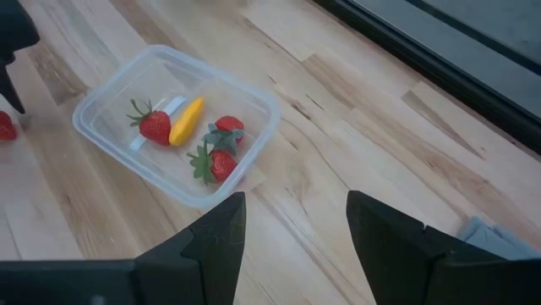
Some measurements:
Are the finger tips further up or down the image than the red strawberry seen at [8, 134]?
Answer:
down
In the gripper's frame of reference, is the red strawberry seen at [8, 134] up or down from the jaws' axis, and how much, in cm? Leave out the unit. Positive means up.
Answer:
-2.9
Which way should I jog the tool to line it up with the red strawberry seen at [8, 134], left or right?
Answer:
left
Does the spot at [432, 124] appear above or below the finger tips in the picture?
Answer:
above
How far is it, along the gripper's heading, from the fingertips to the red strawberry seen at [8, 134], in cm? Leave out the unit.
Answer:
19.2
